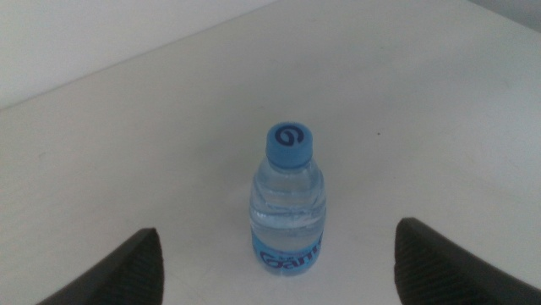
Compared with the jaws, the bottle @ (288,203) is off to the right.
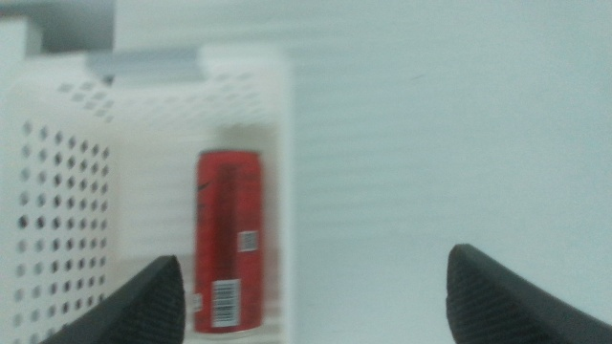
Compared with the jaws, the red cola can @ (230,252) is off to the left.
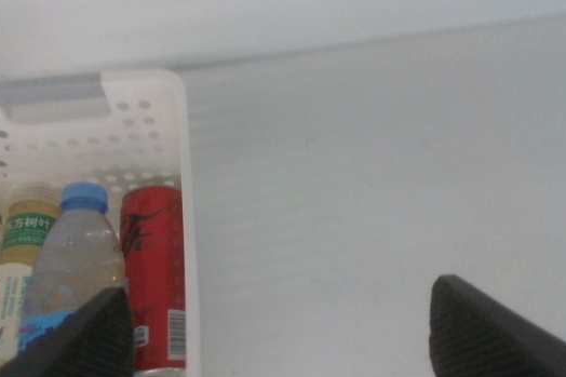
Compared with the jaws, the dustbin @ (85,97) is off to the left.
